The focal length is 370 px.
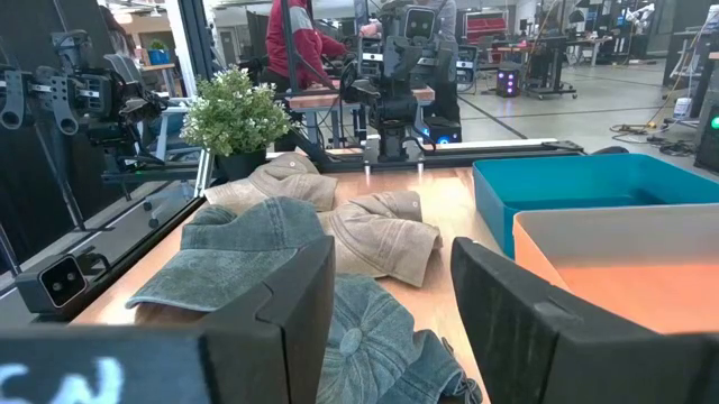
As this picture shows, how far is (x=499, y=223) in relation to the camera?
42.3cm

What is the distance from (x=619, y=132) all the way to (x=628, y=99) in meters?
1.218

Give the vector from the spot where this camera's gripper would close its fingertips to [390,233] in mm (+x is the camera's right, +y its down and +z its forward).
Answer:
(24, 16, 283)

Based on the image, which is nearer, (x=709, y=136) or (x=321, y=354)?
(x=321, y=354)

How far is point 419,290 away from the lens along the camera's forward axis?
0.375 m

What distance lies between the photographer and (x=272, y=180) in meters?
0.564

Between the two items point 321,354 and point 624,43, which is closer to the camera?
point 321,354

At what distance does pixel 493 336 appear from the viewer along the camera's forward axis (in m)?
0.081

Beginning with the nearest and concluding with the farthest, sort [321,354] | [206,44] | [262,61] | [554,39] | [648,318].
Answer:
[321,354] → [648,318] → [206,44] → [262,61] → [554,39]

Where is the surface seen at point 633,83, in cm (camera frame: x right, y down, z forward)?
(343.6, -147.9, 450.0)

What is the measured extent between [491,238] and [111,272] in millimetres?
460

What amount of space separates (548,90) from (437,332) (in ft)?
16.275

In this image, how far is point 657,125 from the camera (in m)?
3.418

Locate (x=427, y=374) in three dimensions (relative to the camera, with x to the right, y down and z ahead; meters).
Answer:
(0.041, 0.103, 0.217)

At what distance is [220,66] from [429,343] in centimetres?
65.7

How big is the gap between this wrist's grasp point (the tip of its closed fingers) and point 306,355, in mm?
43

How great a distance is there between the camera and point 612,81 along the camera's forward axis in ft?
15.341

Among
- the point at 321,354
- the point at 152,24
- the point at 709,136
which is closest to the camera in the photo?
the point at 321,354

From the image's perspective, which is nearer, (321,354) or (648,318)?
(321,354)

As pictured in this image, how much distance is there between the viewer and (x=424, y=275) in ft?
1.237

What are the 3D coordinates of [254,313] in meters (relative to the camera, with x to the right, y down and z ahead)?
(-0.018, 0.019, 0.062)

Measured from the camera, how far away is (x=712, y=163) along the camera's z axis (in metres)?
2.660

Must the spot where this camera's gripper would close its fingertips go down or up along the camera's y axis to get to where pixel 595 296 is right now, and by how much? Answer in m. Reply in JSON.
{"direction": "down", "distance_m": 0.073}

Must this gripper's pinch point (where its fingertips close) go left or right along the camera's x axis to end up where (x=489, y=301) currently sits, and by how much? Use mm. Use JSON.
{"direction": "right", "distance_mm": 19}

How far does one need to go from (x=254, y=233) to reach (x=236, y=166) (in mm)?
315

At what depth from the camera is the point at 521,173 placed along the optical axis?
0.544m

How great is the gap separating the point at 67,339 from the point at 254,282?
33.2 cm
